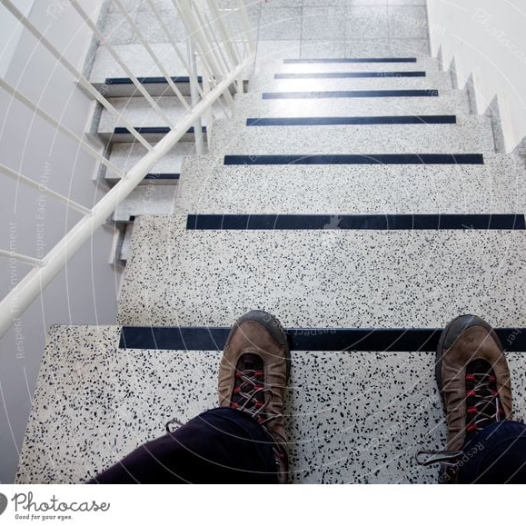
Camera distance of the dark trouser leg near <202, 453>? No need to be exact. Tell me briefly. -> Depth: 0.56m.
How broad is the brown leather boot near <257, 376>? No need to be exact. Tell me briefly. -> roughly 0.11m
